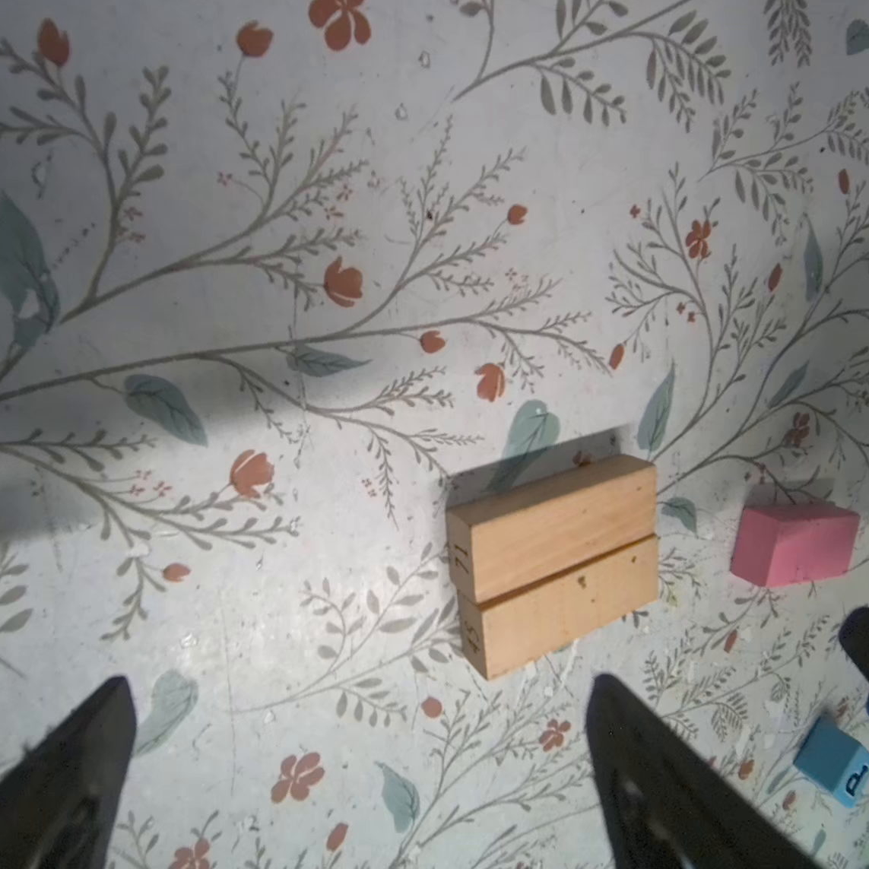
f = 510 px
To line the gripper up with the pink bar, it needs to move 19 cm right.
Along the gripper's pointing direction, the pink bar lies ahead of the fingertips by 11 cm.
